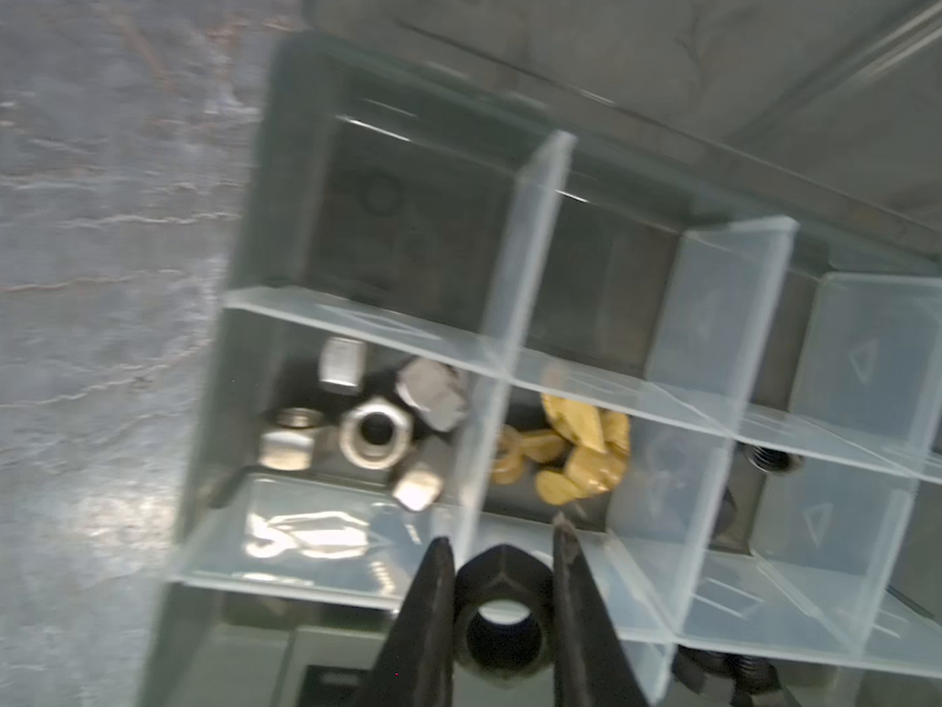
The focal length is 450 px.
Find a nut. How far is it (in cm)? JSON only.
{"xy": [371, 454], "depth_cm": 16.4}
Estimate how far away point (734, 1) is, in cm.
18.4
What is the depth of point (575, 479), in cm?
16.7
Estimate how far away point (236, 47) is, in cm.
15.4
